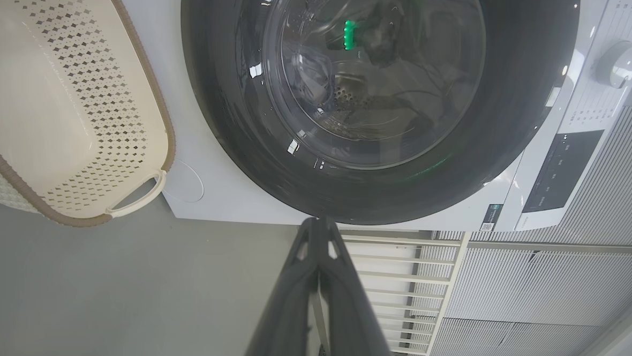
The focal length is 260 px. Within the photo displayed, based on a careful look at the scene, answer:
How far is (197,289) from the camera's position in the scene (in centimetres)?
69.6

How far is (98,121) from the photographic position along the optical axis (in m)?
0.415

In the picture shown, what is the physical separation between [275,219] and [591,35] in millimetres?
535

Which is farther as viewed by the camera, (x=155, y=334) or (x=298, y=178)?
(x=155, y=334)

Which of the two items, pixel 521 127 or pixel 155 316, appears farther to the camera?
pixel 155 316

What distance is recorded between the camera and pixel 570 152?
1.174 ft

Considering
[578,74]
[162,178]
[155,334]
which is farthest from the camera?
[155,334]

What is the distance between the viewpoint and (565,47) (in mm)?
254

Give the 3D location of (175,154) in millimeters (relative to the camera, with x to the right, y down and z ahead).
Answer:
(-251, -42, 475)

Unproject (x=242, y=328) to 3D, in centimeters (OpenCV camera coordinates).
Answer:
(-26.4, 54.2, 94.1)

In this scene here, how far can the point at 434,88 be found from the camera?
0.358 m

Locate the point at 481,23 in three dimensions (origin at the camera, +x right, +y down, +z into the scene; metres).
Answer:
(0.196, -0.184, 0.294)

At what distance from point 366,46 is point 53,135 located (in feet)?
1.539

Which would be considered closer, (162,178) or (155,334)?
(162,178)

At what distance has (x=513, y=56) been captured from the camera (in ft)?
0.935

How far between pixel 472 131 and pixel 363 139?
0.513ft

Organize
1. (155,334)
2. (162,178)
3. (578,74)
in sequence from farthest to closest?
1. (155,334)
2. (162,178)
3. (578,74)

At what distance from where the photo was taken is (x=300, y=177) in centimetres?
40.7

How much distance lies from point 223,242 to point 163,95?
0.538 meters

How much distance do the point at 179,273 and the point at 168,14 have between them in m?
0.548

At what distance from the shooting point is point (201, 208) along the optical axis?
1.796ft

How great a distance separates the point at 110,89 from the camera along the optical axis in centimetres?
39.0

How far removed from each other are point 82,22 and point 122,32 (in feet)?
0.168
